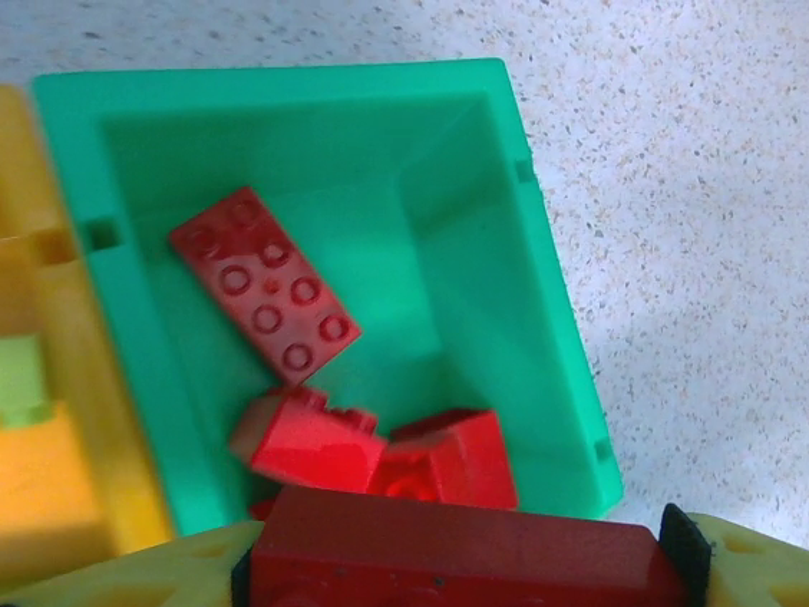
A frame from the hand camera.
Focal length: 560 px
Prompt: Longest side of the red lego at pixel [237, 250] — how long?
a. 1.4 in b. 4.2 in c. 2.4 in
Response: c

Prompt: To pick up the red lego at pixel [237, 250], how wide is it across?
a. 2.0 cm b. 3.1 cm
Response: b

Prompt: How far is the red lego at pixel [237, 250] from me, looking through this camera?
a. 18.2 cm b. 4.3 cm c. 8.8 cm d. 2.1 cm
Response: a

